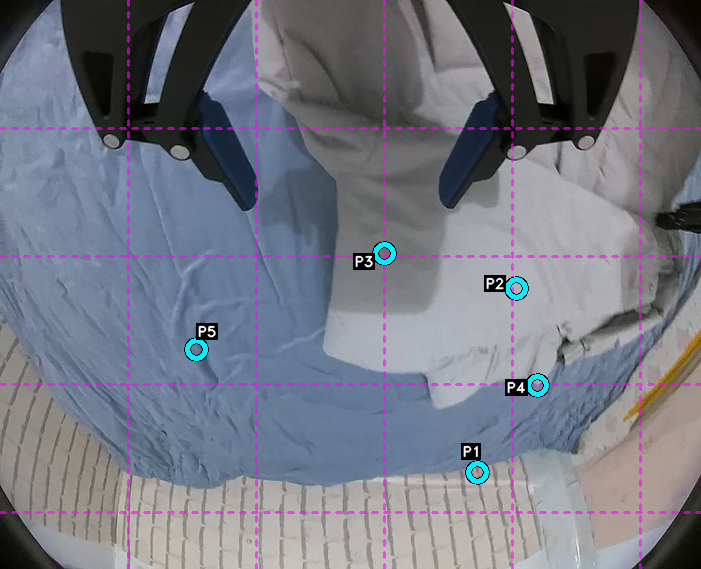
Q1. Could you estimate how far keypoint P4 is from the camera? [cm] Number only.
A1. 45.6

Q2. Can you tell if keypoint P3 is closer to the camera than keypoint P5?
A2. yes

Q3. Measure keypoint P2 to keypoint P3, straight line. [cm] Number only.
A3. 13.2

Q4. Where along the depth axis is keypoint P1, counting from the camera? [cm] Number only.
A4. 81.2

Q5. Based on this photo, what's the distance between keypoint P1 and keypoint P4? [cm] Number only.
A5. 66.9

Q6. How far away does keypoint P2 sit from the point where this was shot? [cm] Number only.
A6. 21.4

